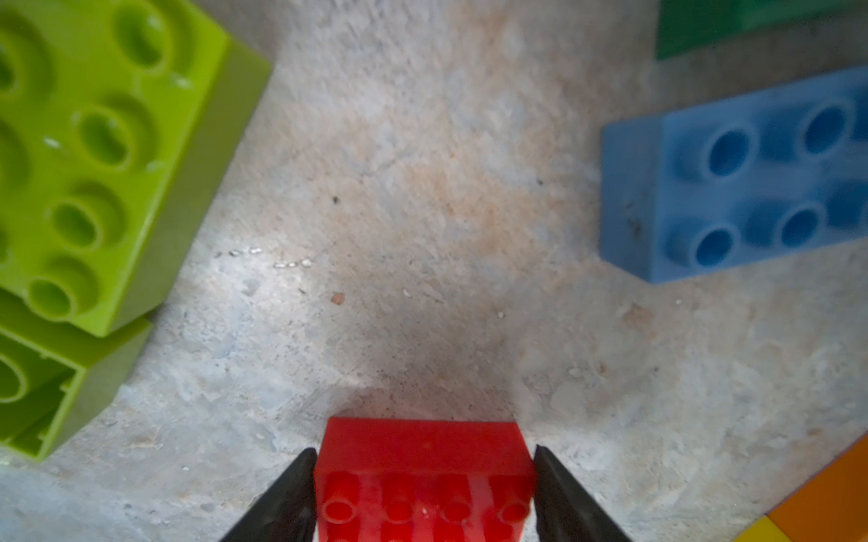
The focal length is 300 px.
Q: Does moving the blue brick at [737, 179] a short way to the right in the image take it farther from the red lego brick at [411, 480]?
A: yes
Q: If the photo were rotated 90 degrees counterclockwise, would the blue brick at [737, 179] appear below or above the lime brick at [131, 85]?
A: above
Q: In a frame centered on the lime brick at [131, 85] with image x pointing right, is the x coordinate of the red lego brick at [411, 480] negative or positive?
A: positive
